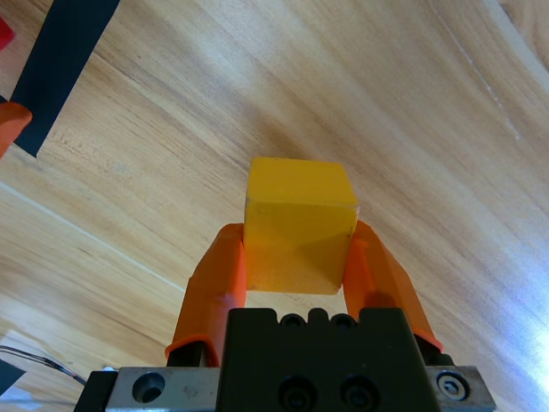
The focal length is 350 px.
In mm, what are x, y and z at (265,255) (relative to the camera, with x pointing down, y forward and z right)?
(19, 130, -3)

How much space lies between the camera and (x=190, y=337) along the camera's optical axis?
89 millimetres

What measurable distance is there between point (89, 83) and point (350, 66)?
0.12 meters

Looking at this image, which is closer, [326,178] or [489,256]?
[326,178]

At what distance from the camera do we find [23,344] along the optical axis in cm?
26.7

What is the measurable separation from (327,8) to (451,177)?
10.0 centimetres

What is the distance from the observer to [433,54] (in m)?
0.14

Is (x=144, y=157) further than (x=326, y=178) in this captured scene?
Yes

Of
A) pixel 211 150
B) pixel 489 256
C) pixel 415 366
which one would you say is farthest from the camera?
pixel 489 256

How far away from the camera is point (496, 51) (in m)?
0.14

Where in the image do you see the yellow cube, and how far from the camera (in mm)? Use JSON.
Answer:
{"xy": [300, 225], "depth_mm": 122}

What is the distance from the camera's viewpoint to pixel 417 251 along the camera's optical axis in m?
0.20

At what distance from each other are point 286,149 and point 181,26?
6.9cm

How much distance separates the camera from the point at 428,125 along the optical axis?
0.16 m

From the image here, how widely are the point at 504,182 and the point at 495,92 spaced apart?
0.05 metres

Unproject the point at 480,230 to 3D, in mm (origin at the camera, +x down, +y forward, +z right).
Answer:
(13, 190, 114)

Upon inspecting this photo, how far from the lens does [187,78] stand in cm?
15.4

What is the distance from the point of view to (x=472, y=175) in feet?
0.57
